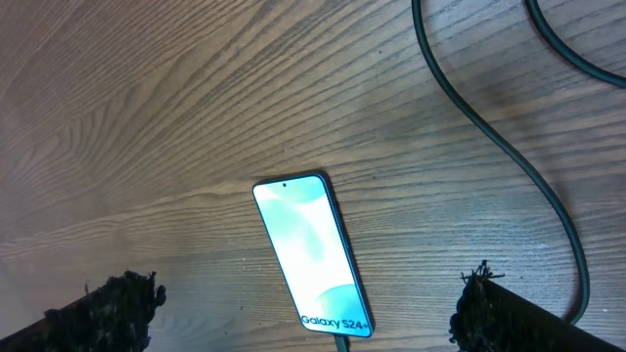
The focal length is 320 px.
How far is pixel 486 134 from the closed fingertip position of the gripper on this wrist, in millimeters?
156

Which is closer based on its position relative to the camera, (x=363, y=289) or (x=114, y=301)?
(x=114, y=301)

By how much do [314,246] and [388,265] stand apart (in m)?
0.06

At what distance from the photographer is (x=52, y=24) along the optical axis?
34.2 centimetres

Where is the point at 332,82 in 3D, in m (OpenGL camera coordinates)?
(0.016, 0.065, -0.225)

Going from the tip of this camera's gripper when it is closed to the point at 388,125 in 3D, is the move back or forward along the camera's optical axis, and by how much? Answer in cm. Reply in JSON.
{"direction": "forward", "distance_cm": 12.3}

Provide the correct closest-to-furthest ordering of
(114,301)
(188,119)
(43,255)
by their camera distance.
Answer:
(114,301) < (188,119) < (43,255)

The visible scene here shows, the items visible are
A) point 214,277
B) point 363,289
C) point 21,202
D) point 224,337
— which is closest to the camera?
point 363,289

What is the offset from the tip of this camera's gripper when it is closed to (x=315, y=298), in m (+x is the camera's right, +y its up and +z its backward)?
(0.005, -0.081, -0.200)

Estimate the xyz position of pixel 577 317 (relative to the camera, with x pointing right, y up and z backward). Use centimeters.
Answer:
(17.2, -9.2, -20.2)

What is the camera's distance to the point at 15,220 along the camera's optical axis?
582mm

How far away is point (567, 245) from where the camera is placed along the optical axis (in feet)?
0.64

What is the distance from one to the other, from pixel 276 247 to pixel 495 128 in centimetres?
20.2

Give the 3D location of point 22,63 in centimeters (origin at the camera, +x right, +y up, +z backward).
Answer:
(-35.9, 13.9, -39.3)

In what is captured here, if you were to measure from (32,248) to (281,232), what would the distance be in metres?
0.59

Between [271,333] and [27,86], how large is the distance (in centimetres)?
43.9

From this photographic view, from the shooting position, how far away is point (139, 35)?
29.1 centimetres

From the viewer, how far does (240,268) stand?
1.115 ft

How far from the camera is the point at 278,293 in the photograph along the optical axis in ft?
1.07

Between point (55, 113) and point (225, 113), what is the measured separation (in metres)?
0.28

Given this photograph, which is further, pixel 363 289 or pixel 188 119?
pixel 188 119

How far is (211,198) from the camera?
0.32 m

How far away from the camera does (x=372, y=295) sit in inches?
10.83

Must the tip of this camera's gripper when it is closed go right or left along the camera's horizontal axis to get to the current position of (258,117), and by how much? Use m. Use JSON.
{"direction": "left", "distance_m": 0.043}

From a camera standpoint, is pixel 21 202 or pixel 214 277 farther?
pixel 21 202

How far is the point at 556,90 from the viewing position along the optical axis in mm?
171

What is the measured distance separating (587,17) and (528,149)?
0.231 ft
